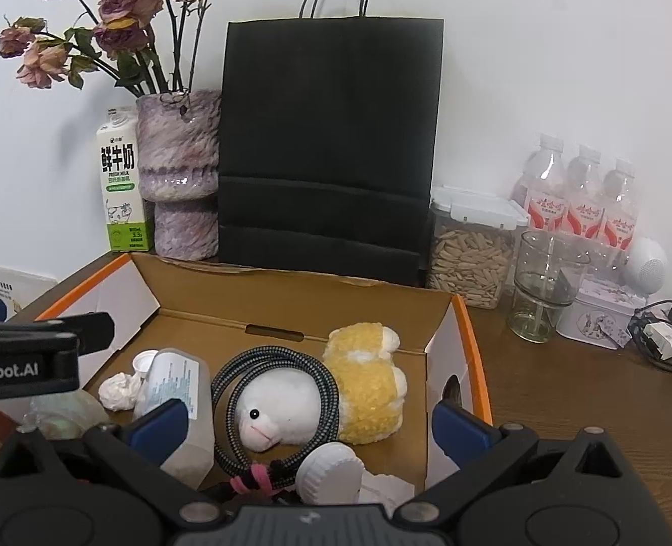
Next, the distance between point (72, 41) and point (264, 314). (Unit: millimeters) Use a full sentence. Point (72, 41) and point (264, 314) sit about 485 millimetres from each other.
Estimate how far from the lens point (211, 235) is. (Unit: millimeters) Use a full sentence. From the lens, point (211, 235) is about 516 millimetres away.
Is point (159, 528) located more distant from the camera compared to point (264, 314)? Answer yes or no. no
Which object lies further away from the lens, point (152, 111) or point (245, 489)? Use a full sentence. Comparing how far point (152, 111) and point (245, 489) are from the camera, the farther is point (152, 111).
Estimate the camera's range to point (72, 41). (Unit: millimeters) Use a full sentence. The z-distance from the camera to point (72, 41) is 358 millimetres.
